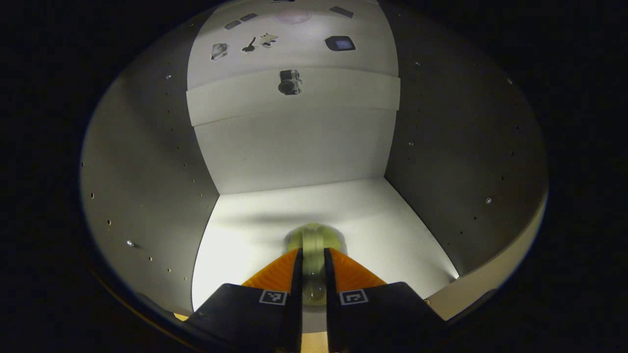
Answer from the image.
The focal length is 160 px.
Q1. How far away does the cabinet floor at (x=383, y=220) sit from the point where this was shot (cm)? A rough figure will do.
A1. 22 centimetres

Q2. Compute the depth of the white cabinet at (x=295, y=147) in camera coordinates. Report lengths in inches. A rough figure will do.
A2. 10 inches

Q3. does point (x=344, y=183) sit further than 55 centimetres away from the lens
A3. No

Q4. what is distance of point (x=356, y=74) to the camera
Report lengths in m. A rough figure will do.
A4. 0.19 metres

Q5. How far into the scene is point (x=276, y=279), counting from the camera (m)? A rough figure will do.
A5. 0.08 metres

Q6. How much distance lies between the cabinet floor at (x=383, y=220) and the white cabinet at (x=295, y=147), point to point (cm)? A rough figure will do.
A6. 20 centimetres

